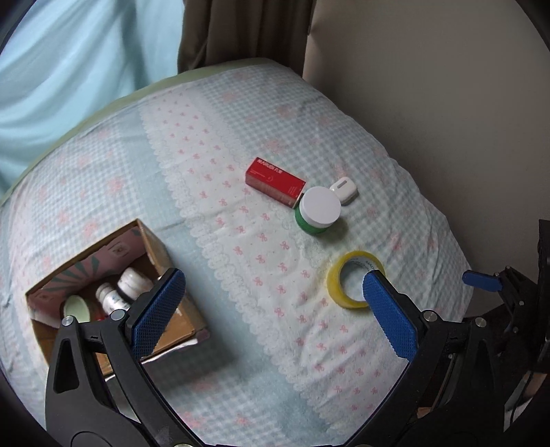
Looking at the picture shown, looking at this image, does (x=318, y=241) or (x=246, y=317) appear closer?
(x=246, y=317)

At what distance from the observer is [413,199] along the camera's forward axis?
44.4cm

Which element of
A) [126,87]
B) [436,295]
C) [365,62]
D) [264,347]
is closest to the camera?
[264,347]

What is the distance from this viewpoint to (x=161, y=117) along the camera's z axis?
0.445m

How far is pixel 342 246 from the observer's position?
372 mm

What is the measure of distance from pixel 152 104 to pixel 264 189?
1.370 ft

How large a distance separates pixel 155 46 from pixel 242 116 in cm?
57.5

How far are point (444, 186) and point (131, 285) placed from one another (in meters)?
0.819

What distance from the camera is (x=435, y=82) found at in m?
0.382

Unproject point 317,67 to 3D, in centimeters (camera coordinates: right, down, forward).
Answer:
(16.9, -57.9, 71.0)

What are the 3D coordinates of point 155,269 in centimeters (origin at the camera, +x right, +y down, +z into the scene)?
(-20.1, 9.9, 30.2)

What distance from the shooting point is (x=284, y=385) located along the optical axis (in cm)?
25.0

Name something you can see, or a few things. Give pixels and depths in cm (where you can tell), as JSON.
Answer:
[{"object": "cardboard box", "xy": [156, 247]}, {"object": "jar", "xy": [319, 209], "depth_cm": 33.9}, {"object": "tape roll", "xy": [335, 287], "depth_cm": 30.4}]

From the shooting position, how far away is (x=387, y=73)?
1.627 ft

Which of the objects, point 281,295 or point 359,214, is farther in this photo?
point 359,214

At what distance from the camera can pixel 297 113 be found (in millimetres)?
504

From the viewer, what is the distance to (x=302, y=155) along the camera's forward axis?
1.460ft

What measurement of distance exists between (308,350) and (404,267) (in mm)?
246
